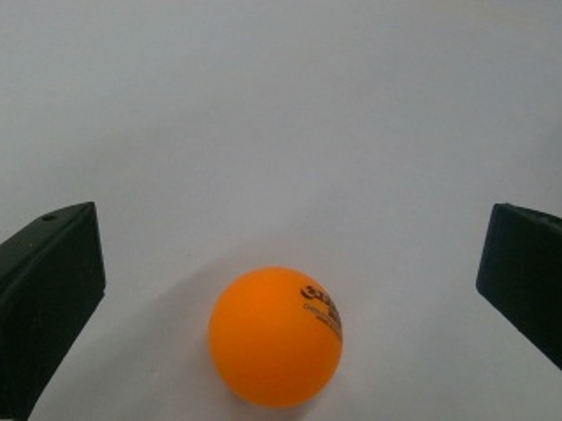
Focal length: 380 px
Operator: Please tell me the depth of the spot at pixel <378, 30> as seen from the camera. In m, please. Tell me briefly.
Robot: The depth of the spot at pixel <378, 30> is 0.263m.
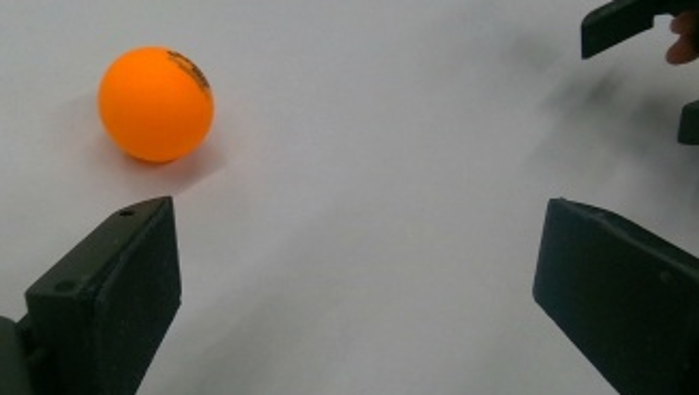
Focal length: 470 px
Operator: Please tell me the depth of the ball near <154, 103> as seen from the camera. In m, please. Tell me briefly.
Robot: The depth of the ball near <154, 103> is 0.151m.
